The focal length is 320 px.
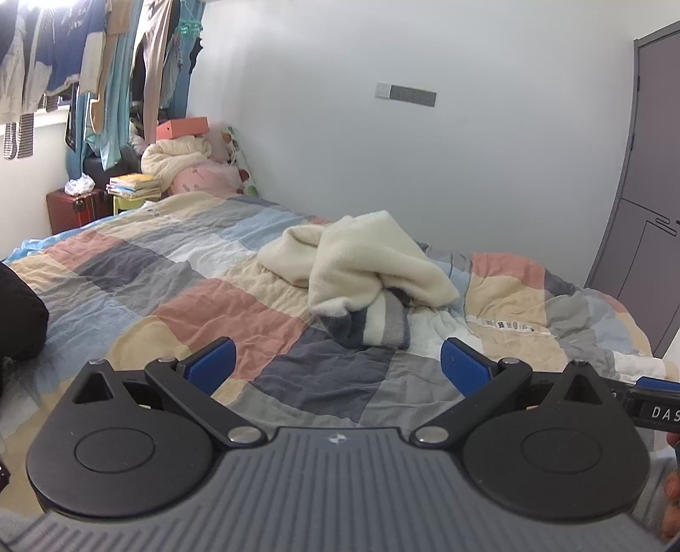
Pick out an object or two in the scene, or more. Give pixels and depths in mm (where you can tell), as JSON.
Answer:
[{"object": "cream fleece garment", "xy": [365, 259], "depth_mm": 544}, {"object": "red suitcase", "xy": [72, 208], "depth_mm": 1420}, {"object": "white wall", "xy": [383, 161], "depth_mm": 1826}, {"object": "grey wardrobe", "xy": [645, 204]}, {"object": "orange box", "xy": [182, 128], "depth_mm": 1768}]

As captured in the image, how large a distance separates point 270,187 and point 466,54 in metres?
1.529

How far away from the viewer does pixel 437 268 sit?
632 mm

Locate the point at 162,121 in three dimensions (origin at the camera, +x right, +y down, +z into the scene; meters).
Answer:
(-1.214, -0.982, 1.744)

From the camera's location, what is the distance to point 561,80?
4.329ft

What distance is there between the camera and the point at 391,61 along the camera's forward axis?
1.586 meters

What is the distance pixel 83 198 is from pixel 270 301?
1780 millimetres

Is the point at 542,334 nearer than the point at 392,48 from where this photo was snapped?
Yes

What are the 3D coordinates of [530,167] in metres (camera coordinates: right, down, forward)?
(1.092, -0.586, 1.575)

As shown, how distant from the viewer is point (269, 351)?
457 mm

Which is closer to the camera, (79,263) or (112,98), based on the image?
(79,263)

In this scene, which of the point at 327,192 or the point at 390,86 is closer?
the point at 390,86

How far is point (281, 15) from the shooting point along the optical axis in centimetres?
162.6

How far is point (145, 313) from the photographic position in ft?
1.532

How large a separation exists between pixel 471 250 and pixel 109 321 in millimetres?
1853

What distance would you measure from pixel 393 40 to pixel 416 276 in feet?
5.453

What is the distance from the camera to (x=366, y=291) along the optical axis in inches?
21.30

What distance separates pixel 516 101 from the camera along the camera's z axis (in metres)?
1.464
